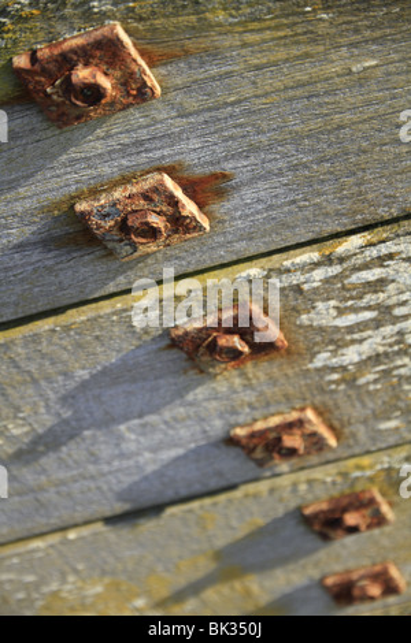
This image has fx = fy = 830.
Quick one: depth of the corroded metal fastener at pixel [86, 75] (millimeters)? The depth is 362 mm.
What is the distance between the camera and the screw head at pixel [86, 86] (millimeters)? Around 365 mm.
i need the depth for the surface at [55, 465]
(in millimeters) About 519 mm.
Depth reading at the surface at [113, 199] (millimeters)? That's 400 mm.
What depth does the camera see the surface at [107, 448] at (millimeters)? Looks like 512 mm.
Give me the direct distance from the screw head at pixel [86, 86] to the surface at [55, 465]. (in millimeters) About 252 mm.
Determine the distance from the surface at [107, 448] to the corroded metal fastener at pixel [86, 75]. (in millimeters) Close to 239 mm.
